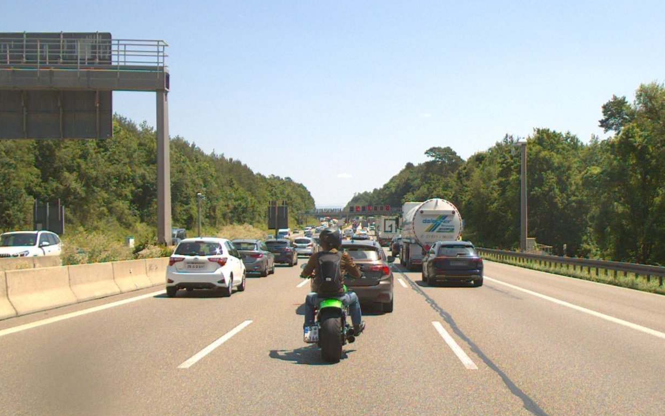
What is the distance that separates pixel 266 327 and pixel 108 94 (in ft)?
74.2

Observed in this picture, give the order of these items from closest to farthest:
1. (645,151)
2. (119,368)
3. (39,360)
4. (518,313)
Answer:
(119,368) → (39,360) → (518,313) → (645,151)

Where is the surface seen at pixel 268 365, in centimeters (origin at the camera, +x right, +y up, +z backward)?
(-76, -180, -1053)

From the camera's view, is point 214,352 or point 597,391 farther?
point 214,352

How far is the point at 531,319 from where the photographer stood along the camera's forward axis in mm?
16869

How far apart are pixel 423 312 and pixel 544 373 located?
329 inches

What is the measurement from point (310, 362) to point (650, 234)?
2130 inches

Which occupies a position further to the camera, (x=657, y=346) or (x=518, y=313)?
(x=518, y=313)

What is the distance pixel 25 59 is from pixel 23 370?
90.7ft

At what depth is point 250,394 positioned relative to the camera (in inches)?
339

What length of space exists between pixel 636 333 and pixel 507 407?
7.25 meters

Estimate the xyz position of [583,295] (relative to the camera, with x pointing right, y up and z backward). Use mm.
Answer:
(7067, -2346, -24258)

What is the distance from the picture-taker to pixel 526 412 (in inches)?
304

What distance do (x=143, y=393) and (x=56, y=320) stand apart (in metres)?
8.51

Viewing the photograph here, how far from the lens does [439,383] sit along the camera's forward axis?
9.28m

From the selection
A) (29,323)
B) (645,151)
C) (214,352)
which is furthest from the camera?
(645,151)

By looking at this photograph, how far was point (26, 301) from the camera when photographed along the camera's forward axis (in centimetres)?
1766

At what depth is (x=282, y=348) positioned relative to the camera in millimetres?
12346

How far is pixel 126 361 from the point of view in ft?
36.3

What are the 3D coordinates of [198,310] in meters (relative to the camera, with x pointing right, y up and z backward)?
(-2.85, -2.08, -18.80)

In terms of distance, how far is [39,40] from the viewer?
34.3 meters

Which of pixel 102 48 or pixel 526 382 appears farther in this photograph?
pixel 102 48

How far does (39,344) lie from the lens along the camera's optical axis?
12817mm
